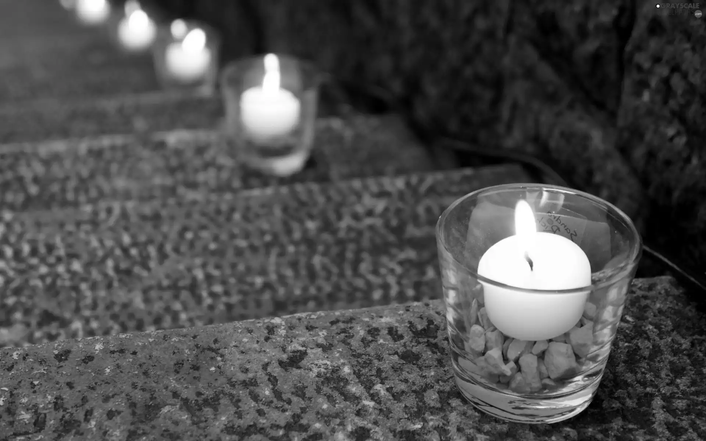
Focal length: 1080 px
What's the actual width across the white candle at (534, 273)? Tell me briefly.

I'd put it at 4.3 centimetres.

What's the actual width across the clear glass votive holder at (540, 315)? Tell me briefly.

I'd put it at 7.3 centimetres.

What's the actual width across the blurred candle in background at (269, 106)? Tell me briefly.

I'd put it at 4.2 centimetres.

